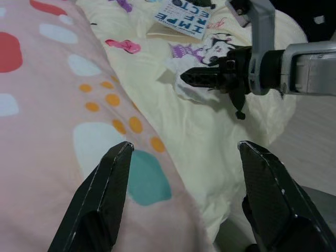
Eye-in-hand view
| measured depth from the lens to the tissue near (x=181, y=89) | 0.34 m. |
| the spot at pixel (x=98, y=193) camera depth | 0.07 m. |
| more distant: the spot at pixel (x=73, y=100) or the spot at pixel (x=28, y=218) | The spot at pixel (x=73, y=100). |
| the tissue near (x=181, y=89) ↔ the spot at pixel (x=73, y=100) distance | 0.18 m. |
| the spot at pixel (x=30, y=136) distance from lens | 0.16 m. |
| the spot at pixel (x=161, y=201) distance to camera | 0.18 m. |
